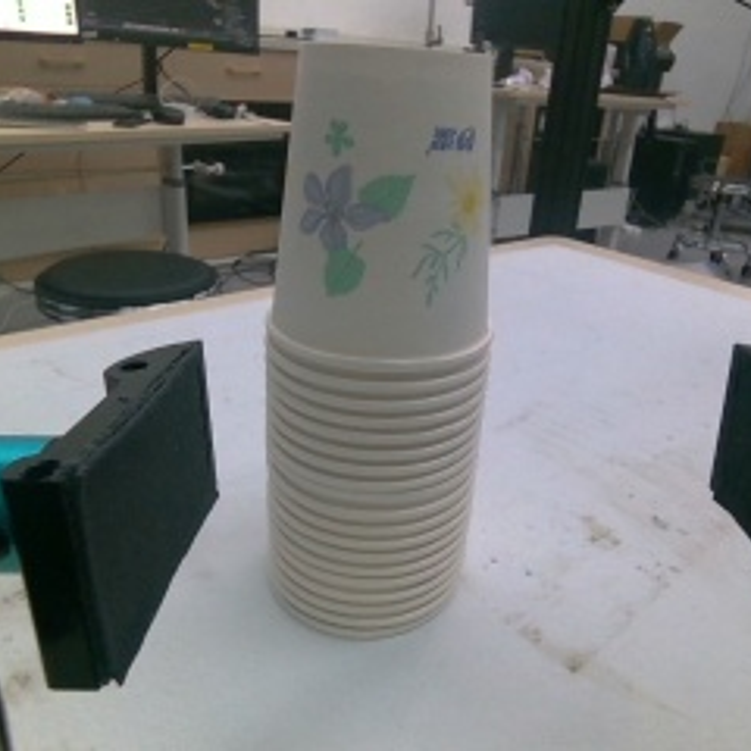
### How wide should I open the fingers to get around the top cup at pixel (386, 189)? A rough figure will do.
That'd be about 57 mm.

